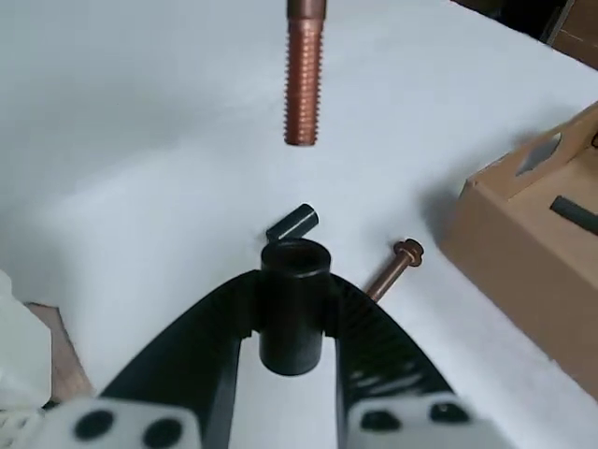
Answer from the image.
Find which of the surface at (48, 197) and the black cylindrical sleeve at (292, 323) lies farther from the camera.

The surface at (48, 197).

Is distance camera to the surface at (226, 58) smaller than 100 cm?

Yes.

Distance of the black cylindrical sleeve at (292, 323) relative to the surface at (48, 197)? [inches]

9.9 in.

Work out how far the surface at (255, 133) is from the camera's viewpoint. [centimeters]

34.9 cm.

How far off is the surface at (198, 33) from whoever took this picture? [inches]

17.0 in.

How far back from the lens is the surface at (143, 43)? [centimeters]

41.5 cm.

